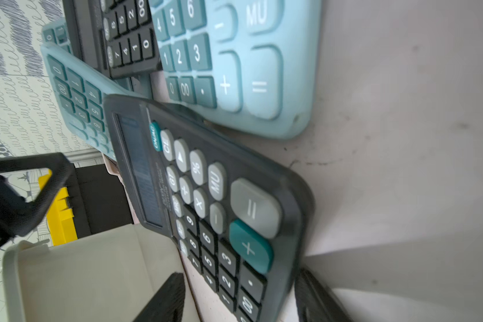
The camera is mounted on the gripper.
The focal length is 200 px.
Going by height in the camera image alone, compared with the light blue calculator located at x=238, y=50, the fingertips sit lower.
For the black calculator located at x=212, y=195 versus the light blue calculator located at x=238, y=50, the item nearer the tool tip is the black calculator.
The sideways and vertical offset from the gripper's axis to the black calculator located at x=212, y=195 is 1.3 cm to the left and 3.7 cm up.
